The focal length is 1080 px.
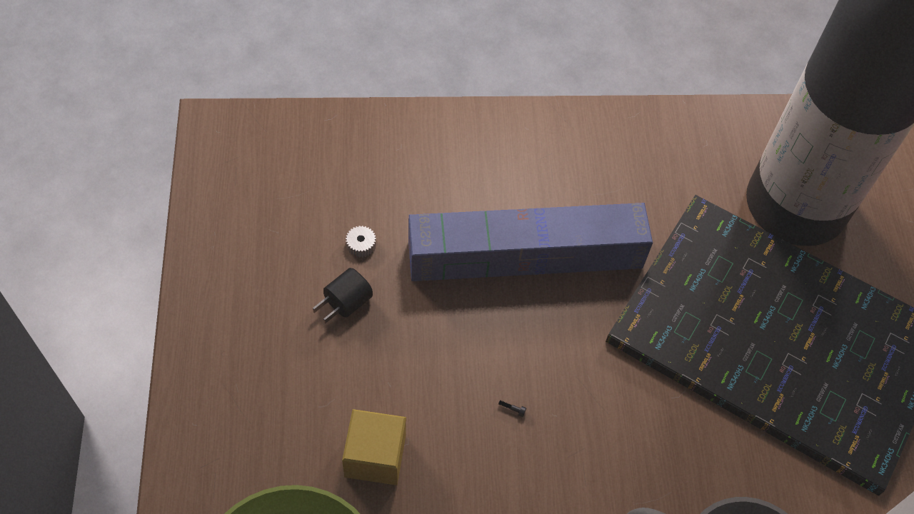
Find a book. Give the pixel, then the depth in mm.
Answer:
[778, 341], 845 mm

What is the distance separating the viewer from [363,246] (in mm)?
874

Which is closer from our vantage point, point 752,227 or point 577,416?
point 577,416

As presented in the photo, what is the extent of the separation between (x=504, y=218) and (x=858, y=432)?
31.1 centimetres

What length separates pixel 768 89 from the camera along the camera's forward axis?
1967 millimetres

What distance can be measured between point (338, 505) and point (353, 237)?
228mm

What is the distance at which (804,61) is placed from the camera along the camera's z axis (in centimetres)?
200.4

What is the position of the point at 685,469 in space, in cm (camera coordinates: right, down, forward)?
(16.9, 15.7, 80.2)

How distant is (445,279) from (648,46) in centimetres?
125.8

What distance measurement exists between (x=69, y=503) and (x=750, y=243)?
1.062 m

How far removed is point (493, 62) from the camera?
77.57 inches

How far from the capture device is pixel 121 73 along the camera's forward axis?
1.920 meters

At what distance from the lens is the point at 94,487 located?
1544 millimetres

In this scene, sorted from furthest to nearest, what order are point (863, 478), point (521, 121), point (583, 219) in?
point (521, 121), point (583, 219), point (863, 478)

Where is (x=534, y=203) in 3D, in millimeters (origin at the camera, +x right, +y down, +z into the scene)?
(65, -45, 914)

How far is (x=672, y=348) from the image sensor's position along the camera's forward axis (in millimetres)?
838

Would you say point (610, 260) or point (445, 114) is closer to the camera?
point (610, 260)

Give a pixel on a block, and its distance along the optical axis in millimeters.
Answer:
(374, 447), 759 millimeters

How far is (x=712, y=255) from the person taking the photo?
2.893 feet
